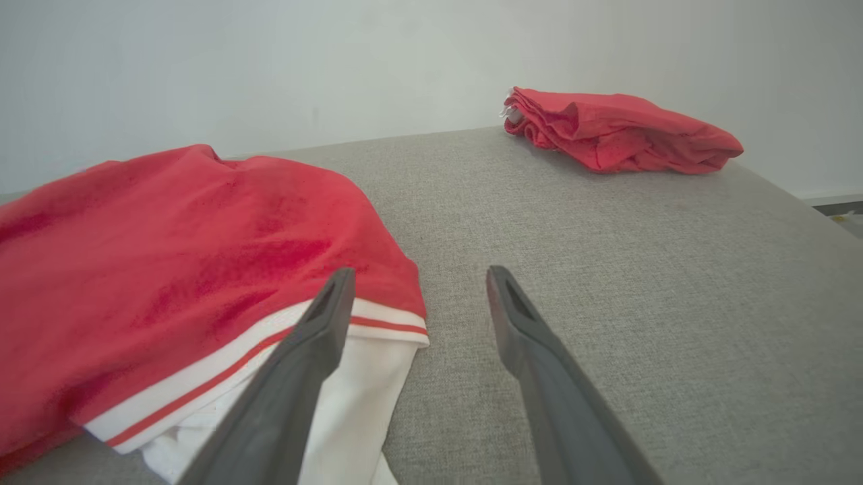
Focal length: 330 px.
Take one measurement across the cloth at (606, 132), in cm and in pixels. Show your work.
Real size ≈ 20.2 cm
Edge pixels: (504, 126), (739, 142)
Apparent size = sqrt((739 - 504)^2 + (142 - 126)^2) = 236 px
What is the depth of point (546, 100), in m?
0.294
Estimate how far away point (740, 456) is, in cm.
11.7
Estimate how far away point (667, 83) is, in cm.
52.9
